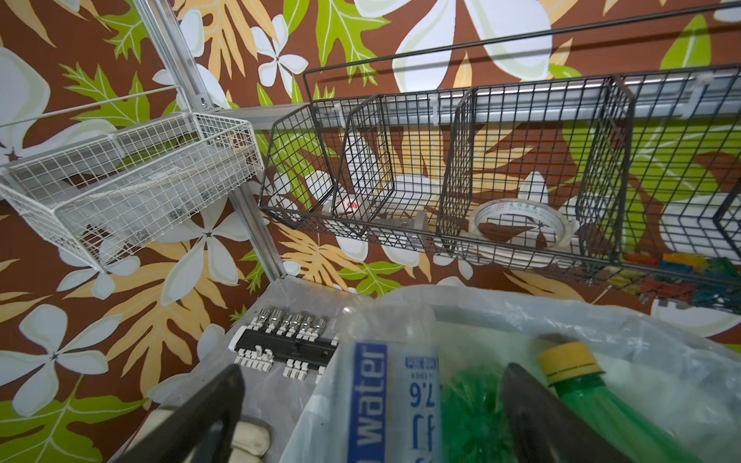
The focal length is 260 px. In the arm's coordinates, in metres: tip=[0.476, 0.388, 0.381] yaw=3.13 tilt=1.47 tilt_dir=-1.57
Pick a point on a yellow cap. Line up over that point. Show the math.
Yellow cap: pixel (570, 362)
Spot straight below the gripper: (389, 453)
Error right in the image ≈ 0.110 m
Error up in the image ≈ 0.036 m
Image right, in the arm's axes = (cos(yaw), sin(yaw)) = (cos(3.13), sin(3.13)) = (-1.000, 0.012)
Image up, in the arm's axes = (-sin(yaw), cos(yaw)) = (-0.012, -1.000)
Move = error right · image right + error up · image up = 0.110 · (-1.000, 0.012) + 0.036 · (-0.012, -1.000) = (-0.110, -0.035) m
Target = tip + move = (0.476, 0.388) + (-0.110, -0.035) = (0.366, 0.353) m
Distance to move = √((-0.110)² + (-0.035)²) = 0.115 m
Lined up already (within 0.02 m)? 0.115 ≥ 0.02, so no
